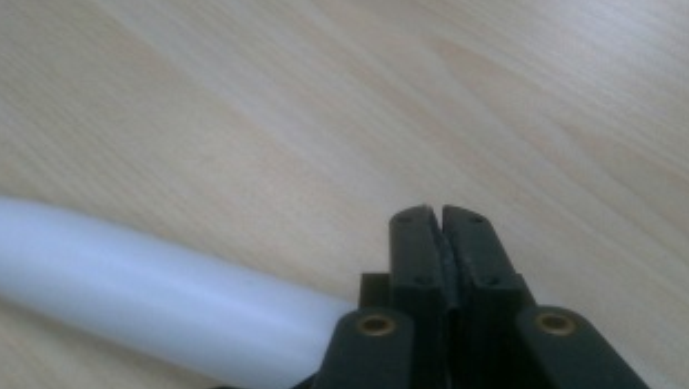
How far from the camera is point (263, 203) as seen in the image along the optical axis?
0.144 m

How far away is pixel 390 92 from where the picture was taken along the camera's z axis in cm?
16.0

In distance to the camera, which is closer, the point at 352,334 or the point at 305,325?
the point at 352,334

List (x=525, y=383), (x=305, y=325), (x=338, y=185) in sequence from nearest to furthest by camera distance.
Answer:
(x=525, y=383), (x=305, y=325), (x=338, y=185)

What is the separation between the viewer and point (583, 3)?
0.577 ft

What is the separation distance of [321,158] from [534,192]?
6.6cm

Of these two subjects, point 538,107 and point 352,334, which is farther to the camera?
point 538,107

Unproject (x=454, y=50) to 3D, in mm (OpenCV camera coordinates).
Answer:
(39, -50, 167)

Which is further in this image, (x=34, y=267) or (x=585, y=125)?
(x=585, y=125)

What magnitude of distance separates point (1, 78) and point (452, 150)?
0.480ft

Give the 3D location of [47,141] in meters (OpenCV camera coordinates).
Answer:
(-0.089, -0.016, 0.155)

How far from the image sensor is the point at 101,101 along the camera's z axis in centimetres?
16.2

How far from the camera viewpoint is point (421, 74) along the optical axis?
16.3 cm

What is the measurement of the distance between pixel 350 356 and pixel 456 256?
0.032 meters

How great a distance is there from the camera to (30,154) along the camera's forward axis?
0.154 m

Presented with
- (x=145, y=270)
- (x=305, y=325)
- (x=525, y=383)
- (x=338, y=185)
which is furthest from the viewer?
(x=338, y=185)

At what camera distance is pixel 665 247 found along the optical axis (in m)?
0.132

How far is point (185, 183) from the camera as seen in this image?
147 millimetres

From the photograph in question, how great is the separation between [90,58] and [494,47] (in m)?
0.137

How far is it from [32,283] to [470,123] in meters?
0.129

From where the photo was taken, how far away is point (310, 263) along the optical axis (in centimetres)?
13.5

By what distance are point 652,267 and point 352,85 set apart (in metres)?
0.107

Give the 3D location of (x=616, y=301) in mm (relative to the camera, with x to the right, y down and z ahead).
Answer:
(75, 29, 126)
